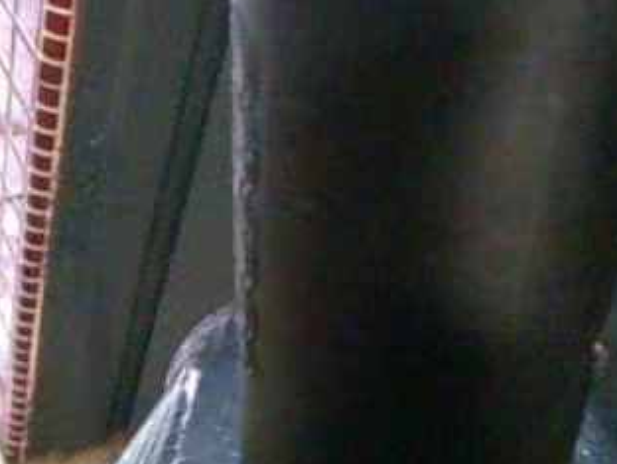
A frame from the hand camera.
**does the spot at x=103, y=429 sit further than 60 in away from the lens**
No

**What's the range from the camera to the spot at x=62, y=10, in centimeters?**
Approx. 53.1 cm

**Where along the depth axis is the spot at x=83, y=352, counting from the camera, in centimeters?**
Approx. 79.0 cm

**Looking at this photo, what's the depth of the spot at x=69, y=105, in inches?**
Approx. 22.8 in

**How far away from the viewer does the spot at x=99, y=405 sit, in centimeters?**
Approx. 86.4 cm

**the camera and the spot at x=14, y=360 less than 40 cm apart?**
No

